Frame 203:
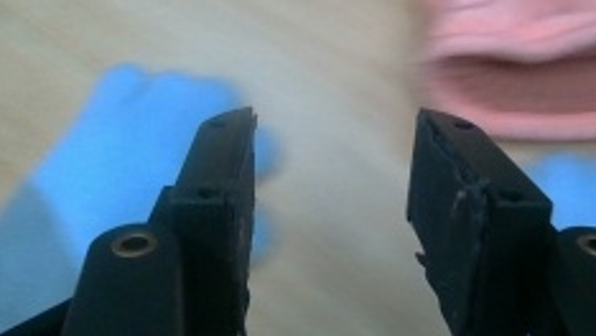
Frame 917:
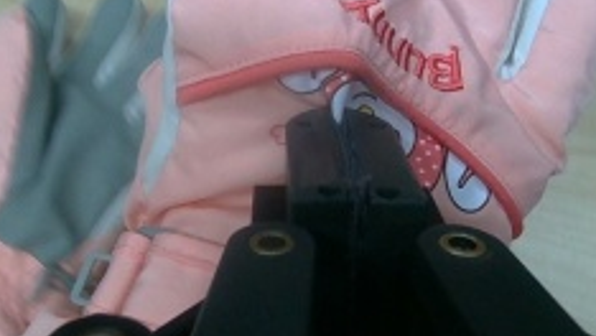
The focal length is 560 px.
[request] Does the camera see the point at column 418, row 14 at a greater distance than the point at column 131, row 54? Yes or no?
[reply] no
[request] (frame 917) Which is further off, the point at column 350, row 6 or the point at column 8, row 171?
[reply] the point at column 8, row 171
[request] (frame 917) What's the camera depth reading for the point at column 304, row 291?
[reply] 0.064 m
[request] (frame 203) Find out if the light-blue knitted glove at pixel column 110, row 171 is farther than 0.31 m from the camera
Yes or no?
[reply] no
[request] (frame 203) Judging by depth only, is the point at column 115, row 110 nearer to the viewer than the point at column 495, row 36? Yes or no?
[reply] no
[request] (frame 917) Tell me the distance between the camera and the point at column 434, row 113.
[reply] 0.113 m
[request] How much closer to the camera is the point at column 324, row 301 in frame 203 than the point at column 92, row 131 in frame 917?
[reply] 0.065 m
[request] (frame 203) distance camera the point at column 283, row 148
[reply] 0.201 m
